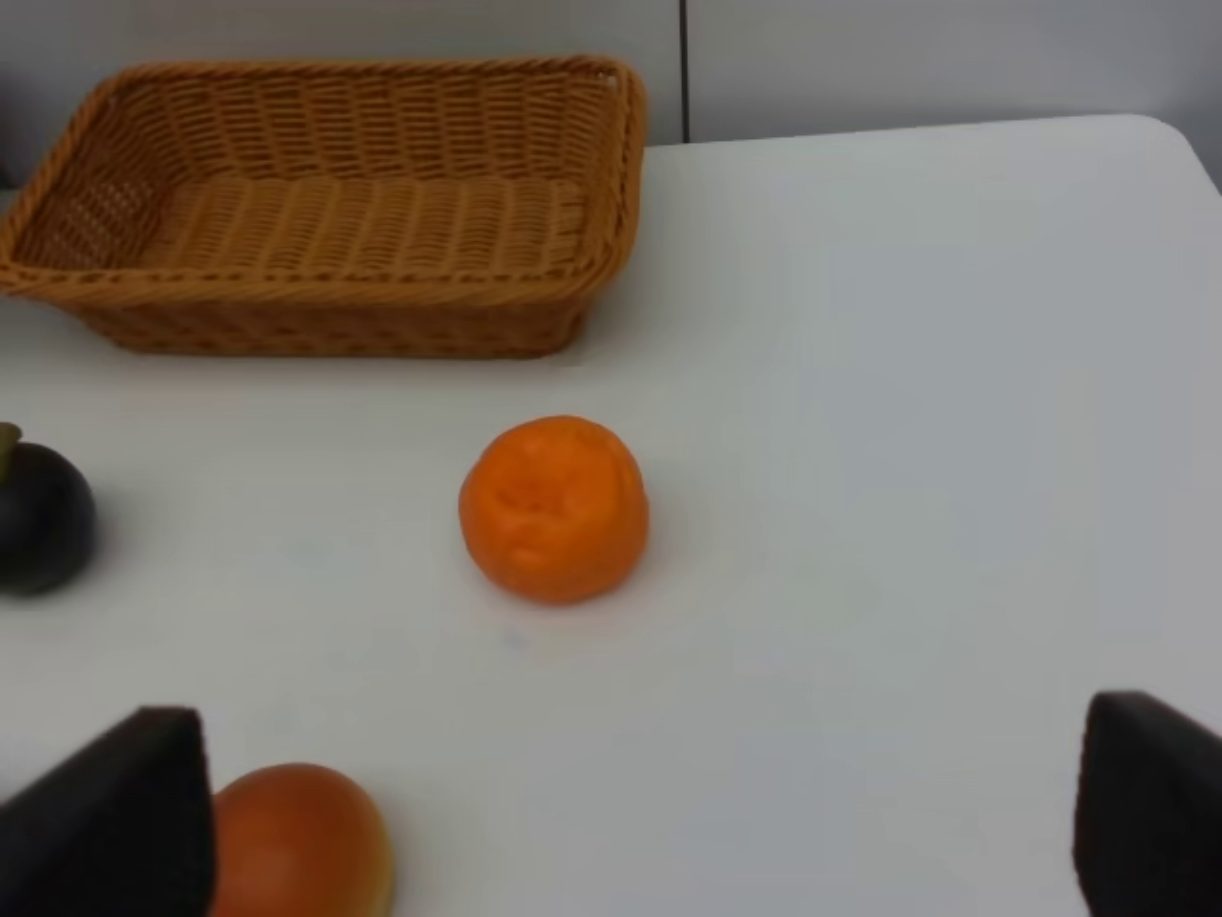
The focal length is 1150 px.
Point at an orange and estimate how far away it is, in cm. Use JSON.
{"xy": [554, 507], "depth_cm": 42.0}
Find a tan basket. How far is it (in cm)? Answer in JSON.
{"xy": [218, 209], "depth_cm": 65.8}
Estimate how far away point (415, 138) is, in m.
0.646
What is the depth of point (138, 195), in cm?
63.9
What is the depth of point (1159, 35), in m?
0.613
